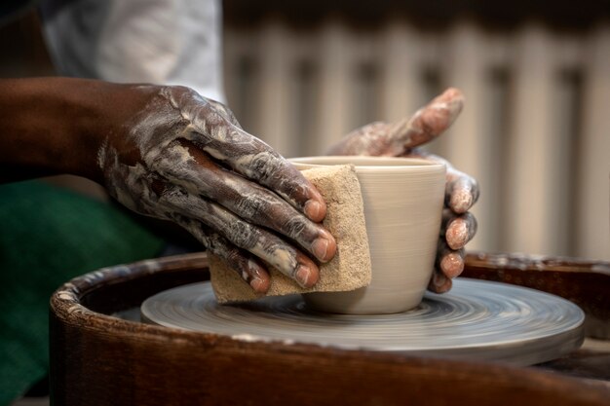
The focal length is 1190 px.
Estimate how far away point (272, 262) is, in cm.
77.7
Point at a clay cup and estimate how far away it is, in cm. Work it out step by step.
Location: (390, 231)
Endpoints: (378, 313), (401, 159)
Size in pixels = sqrt((401 - 378)^2 + (313 - 159)^2) = 156 px
True size ≈ 10.7 cm
Distance = focal length * true size / size in pixels = 1190 * 10.7 / 156 = 81.6 cm
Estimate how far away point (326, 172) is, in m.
0.770
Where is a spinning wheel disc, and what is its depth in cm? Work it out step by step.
Location: (406, 333)
Endpoints: (141, 313), (582, 329)
Size in pixels = sqrt((582 - 141)^2 + (329 - 313)^2) = 441 px
True size ≈ 29.3 cm
Distance = focal length * true size / size in pixels = 1190 * 29.3 / 441 = 79.1 cm
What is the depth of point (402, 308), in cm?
83.8
